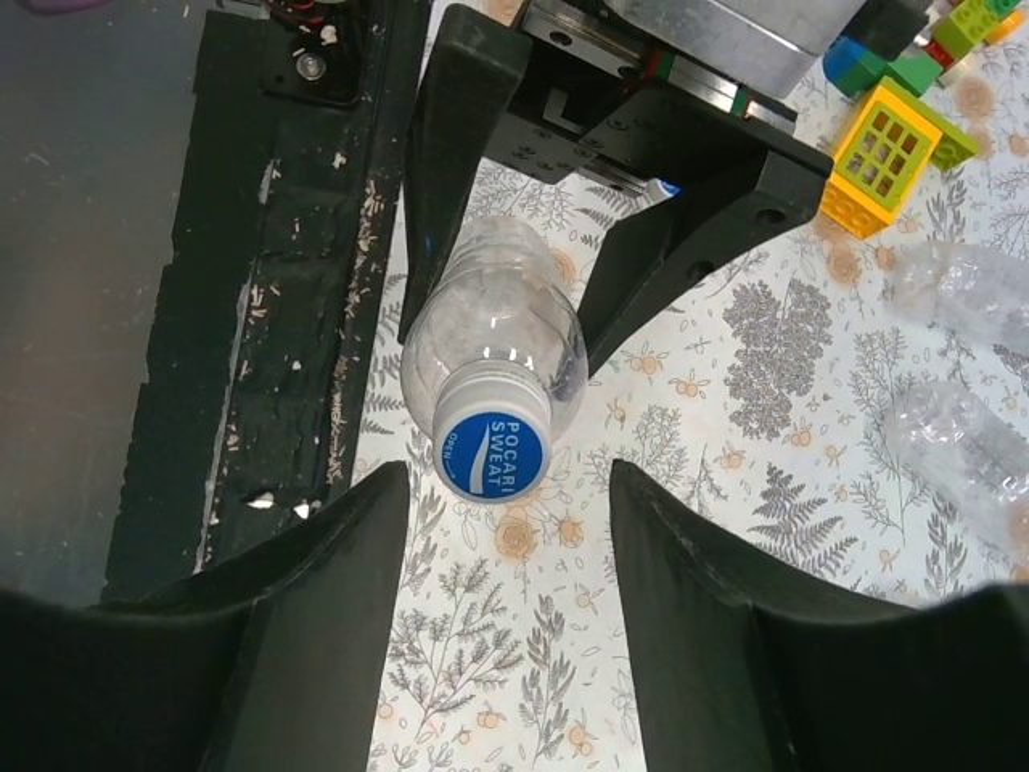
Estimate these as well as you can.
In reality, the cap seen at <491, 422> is 2.8 centimeters wide.
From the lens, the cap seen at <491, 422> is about 15.1 centimeters away.
